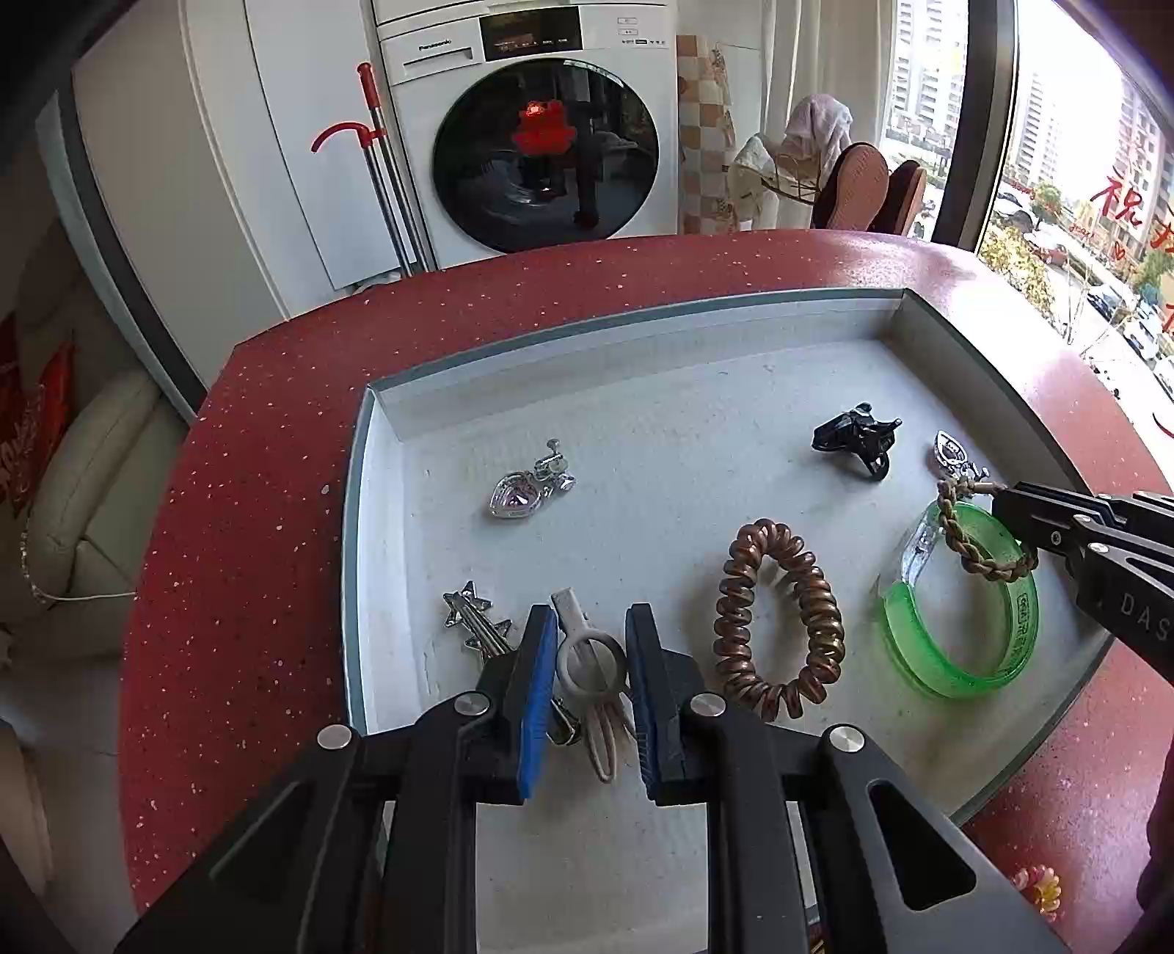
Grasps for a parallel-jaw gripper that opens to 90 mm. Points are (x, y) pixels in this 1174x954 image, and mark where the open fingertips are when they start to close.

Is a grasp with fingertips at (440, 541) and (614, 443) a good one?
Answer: Yes

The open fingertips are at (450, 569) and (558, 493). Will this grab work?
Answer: No

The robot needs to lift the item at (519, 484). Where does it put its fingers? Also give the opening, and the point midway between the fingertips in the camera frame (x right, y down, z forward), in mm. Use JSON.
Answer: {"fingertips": [[477, 528], [583, 460]], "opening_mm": 48, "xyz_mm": [-22, -3, 168]}

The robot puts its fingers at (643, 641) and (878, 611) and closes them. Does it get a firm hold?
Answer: Yes

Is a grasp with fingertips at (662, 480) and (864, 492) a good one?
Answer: No

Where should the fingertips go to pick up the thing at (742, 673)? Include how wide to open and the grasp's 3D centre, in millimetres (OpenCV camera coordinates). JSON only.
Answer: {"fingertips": [[673, 625], [856, 613]], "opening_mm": 61, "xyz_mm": [55, 37, 129]}

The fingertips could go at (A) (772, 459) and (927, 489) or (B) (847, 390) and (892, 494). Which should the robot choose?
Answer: B

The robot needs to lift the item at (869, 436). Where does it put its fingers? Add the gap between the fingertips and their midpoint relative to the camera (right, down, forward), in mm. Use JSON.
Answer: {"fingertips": [[817, 412], [895, 485]], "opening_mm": 47, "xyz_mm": [108, -22, 163]}

